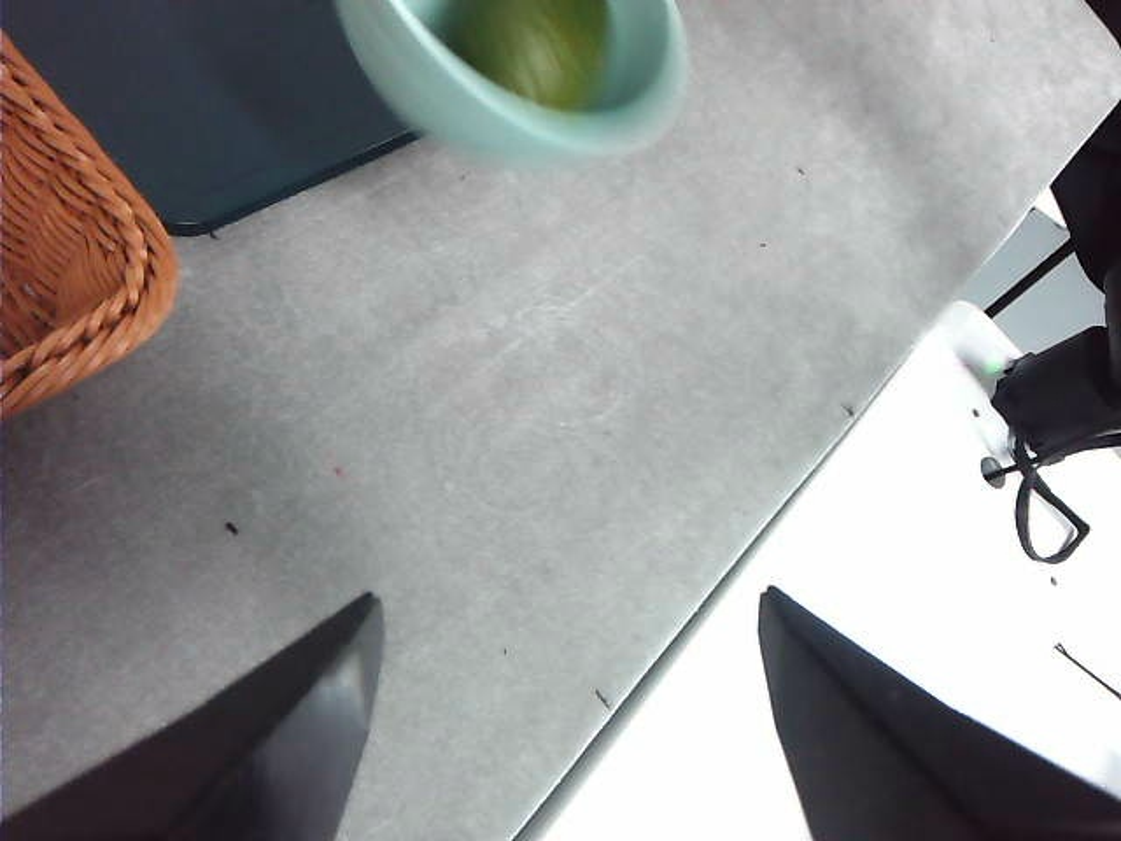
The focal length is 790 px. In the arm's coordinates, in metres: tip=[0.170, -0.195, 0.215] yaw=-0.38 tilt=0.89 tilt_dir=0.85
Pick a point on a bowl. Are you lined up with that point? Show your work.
Bowl: at (524, 123)
Going straight down, the gripper lands at: (375, 733)
Error right in the picture ≈ 0.003 m
Error up in the picture ≈ 0.153 m
Picture right, in the arm's axes = (cos(yaw), sin(yaw)) = (cos(-0.38), sin(-0.38)) = (0.929, -0.371)
Picture up, in the arm's axes = (-sin(yaw), cos(yaw)) = (0.371, 0.929)
Move = error right · picture right + error up · picture up = 0.003 · (0.929, -0.371) + 0.153 · (0.371, 0.929) = (0.060, 0.141) m
Target = tip + move = (0.170, -0.195) + (0.060, 0.141) = (0.230, -0.054) m
Distance to move = √(0.060² + 0.141²) = 0.153 m
Lined up (within 0.02 m)? 0.153 ≥ 0.02, so no
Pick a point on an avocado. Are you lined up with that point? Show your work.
Avocado: at (535, 46)
Going straight down, the gripper lands at: (375, 733)
Error right in the picture ≈ 0.011 m
Error up in the picture ≈ 0.205 m
Picture right, in the arm's axes = (cos(yaw), sin(yaw)) = (cos(-0.38), sin(-0.38)) = (0.929, -0.371)
Picture up, in the arm's axes = (-sin(yaw), cos(yaw)) = (0.371, 0.929)
Move = error right · picture right + error up · picture up = 0.011 · (0.929, -0.371) + 0.205 · (0.371, 0.929) = (0.086, 0.186) m
Target = tip + move = (0.170, -0.195) + (0.086, 0.186) = (0.256, -0.009) m
Distance to move = √(0.086² + 0.186²) = 0.205 m
Lined up (within 0.02 m)? 0.205 ≥ 0.02, so no
